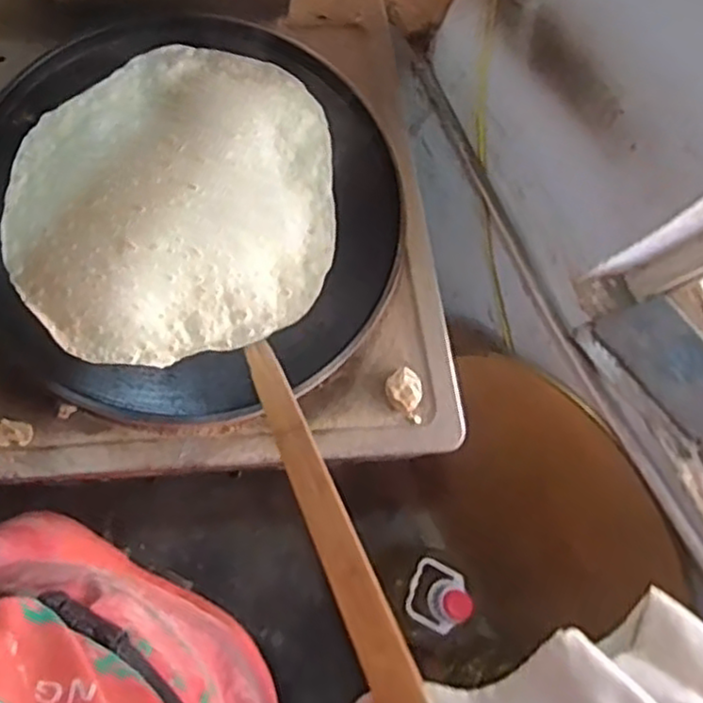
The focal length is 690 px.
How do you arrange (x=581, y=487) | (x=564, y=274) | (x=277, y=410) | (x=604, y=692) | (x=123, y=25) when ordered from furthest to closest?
(x=581, y=487)
(x=564, y=274)
(x=123, y=25)
(x=277, y=410)
(x=604, y=692)

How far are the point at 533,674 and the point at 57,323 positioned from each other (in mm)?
553

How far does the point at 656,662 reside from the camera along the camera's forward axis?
0.690m

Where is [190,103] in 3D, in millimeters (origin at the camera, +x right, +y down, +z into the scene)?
(-209, -323, 822)

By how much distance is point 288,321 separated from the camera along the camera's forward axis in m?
0.803

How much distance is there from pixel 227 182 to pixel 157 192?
0.084m

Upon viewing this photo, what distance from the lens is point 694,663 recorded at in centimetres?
66.8

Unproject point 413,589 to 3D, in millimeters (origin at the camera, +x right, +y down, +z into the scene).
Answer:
(75, 351, 1201)

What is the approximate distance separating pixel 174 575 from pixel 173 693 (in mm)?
1054

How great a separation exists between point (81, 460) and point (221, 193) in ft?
1.121

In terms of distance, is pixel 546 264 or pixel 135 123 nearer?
pixel 135 123

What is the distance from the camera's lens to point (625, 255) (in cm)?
93.1

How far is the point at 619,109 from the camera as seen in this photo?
2.677ft

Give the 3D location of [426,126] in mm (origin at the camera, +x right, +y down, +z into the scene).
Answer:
(122, -408, 1213)

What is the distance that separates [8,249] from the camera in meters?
0.737

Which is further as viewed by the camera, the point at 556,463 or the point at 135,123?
the point at 556,463

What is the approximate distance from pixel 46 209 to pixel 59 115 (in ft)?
0.460

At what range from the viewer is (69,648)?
0.350 m

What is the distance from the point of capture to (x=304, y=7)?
37.60 inches

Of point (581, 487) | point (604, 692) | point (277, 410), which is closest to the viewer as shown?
point (604, 692)

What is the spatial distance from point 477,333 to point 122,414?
723mm

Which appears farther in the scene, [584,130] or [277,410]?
[584,130]

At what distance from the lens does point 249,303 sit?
78.9cm
